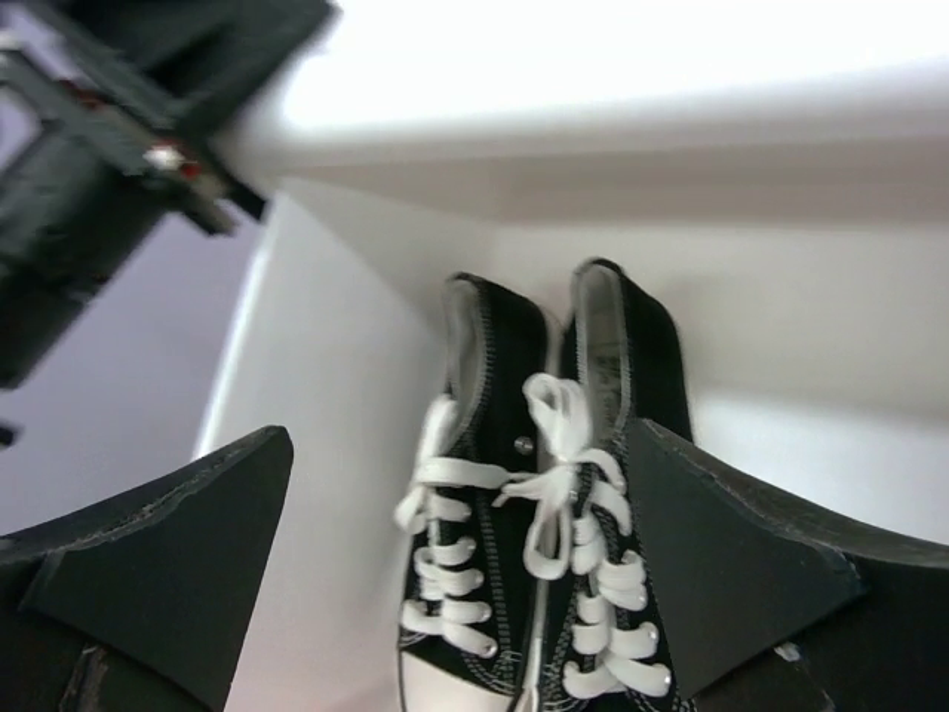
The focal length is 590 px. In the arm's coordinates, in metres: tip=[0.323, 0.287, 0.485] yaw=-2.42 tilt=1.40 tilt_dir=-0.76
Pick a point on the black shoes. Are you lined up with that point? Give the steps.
Black shoes: at (490, 549)
Spot straight below the gripper: (583, 522)
Error right in the image ≈ -0.058 m
Error up in the image ≈ 0.002 m
Image right, in the arm's axes = (cos(yaw), sin(yaw)) = (cos(-2.42), sin(-2.42)) = (-0.751, -0.661)
Image up, in the arm's axes = (-sin(yaw), cos(yaw)) = (0.661, -0.751)
Move = error right × image right + error up × image up = -0.058 × (-0.751, -0.661) + 0.002 × (0.661, -0.751) = (0.045, 0.037) m
New position = tip + move = (0.323, 0.287) + (0.045, 0.037) = (0.368, 0.324) m
Length of the move = √(0.045² + 0.037²) = 0.058 m
Lined up (within 0.02 m)? 0.058 ≥ 0.02, so no
